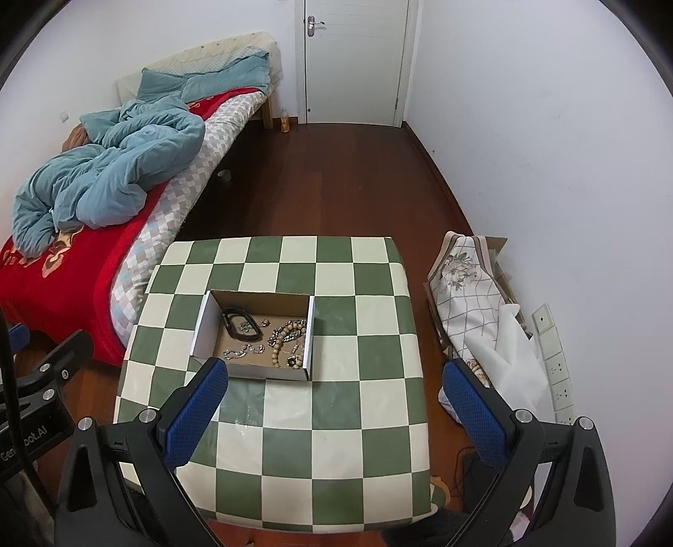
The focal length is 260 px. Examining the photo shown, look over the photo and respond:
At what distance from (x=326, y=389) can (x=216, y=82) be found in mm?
2111

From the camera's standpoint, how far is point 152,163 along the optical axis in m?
0.508

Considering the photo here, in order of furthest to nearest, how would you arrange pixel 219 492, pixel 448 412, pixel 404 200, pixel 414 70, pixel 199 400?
1. pixel 414 70
2. pixel 404 200
3. pixel 448 412
4. pixel 219 492
5. pixel 199 400

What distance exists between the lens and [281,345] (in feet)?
1.394

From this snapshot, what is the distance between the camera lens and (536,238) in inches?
26.97

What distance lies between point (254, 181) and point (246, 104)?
1.646 ft

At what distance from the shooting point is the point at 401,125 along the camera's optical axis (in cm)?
203.9

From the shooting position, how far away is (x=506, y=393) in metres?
0.527

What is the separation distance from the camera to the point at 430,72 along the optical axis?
1.259 metres

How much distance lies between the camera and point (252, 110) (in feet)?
4.086

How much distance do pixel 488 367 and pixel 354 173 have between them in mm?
1345

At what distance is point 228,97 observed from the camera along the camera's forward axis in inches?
48.15

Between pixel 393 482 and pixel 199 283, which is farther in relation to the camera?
pixel 199 283

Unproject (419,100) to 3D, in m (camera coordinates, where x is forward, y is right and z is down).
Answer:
(1.565, 0.663, -1.442)

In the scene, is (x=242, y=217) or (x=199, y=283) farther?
(x=242, y=217)

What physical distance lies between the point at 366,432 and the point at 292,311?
0.774 ft

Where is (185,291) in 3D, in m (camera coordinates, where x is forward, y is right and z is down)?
(0.484, -0.316, 0.012)
